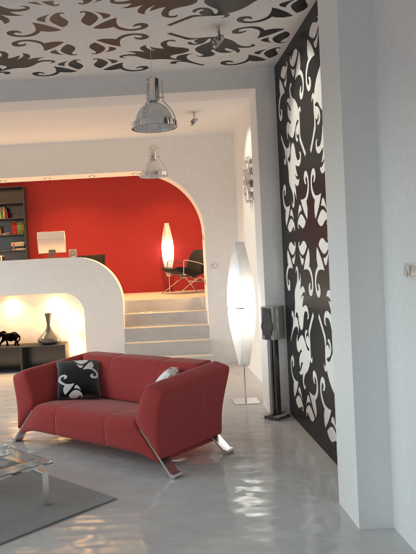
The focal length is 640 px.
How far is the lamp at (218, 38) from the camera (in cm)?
522.5
